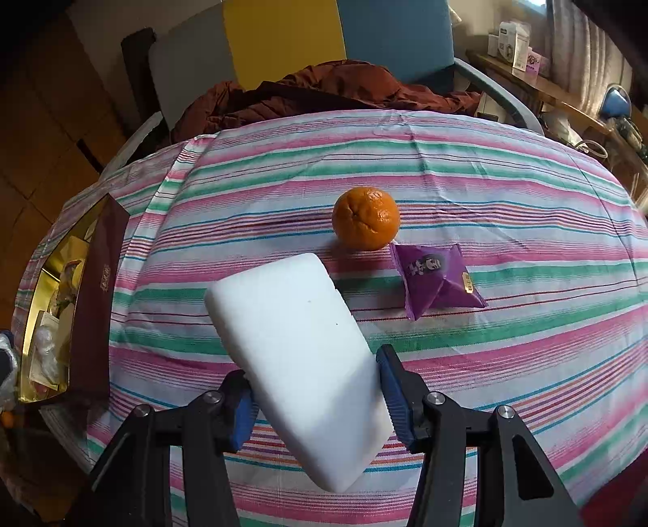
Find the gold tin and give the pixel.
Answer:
[62,260]

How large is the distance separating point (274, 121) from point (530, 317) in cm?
40.9

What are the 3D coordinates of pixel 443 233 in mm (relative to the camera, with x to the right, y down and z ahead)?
(103, -43, 192)

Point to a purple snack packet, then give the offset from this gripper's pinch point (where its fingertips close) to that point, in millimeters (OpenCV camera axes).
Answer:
(435, 280), offset (69, -39, 15)

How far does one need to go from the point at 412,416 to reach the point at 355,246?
126mm

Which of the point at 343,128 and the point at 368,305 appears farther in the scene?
the point at 343,128

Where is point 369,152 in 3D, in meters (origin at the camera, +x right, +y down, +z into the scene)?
(0.053, -0.149, 0.252)

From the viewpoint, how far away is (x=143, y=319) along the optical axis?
0.191 meters

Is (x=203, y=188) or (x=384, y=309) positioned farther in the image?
(x=203, y=188)

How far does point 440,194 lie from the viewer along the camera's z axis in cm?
21.3

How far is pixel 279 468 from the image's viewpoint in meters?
0.126

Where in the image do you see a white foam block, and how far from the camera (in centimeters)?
[300, 357], 8.8 centimeters

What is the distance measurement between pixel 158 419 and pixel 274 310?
60mm

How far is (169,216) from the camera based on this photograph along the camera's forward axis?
0.256 meters

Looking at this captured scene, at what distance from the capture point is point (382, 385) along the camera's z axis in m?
0.104

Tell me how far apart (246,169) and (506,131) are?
399 millimetres

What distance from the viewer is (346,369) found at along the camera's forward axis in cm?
9.7

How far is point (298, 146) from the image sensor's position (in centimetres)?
27.5

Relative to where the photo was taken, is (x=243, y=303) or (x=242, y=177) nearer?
(x=243, y=303)

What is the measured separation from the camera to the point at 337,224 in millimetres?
171
